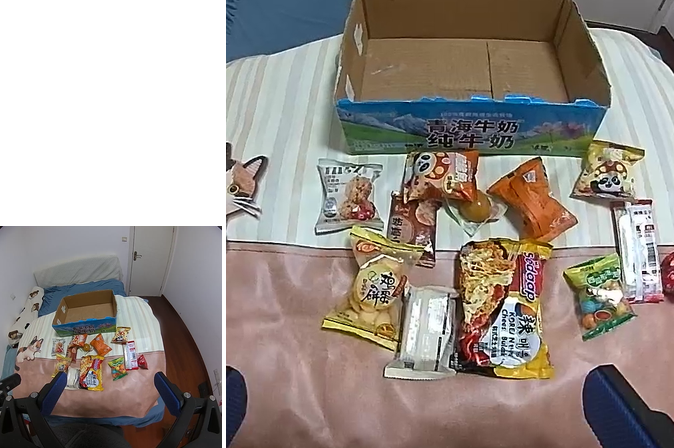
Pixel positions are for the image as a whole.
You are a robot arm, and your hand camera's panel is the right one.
Looking at this photo, what's the depth of the green candy bag seen at (599, 287)? A rough figure will do. Use a full sentence.
In camera coordinates, the green candy bag seen at (599, 287) has a depth of 43 cm.
The orange bag seen at (531, 199): less than 20 cm from camera?
no
What's the camera depth reading for the empty cardboard box seen at (472, 119)? A rough figure will do. Use a full sentence.
Looking through the camera, the empty cardboard box seen at (472, 119) is about 42 cm away.
I need to know if the white packet seen at (427, 340) is closer than 73 cm to the camera.
yes
From this vantage point, how far off is the big noodle pack seen at (503, 309)? A rough figure will do. Use a full sentence.
The z-distance from the camera to the big noodle pack seen at (503, 309) is 41 cm.
